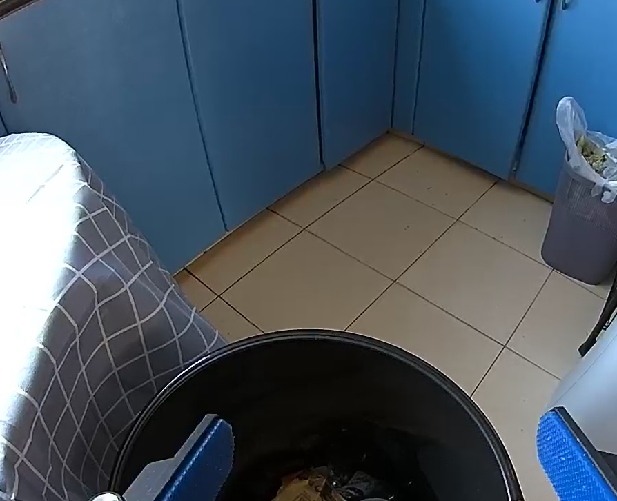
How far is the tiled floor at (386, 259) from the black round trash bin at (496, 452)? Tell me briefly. Best guess: 0.856 m.
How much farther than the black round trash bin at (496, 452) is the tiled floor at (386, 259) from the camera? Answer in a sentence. Depth difference is 0.846 m.
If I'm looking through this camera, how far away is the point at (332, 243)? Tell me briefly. About 1.082 m.
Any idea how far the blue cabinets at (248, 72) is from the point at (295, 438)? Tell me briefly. 0.805 m
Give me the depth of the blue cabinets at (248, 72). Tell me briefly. Somewhere near 0.894 m.
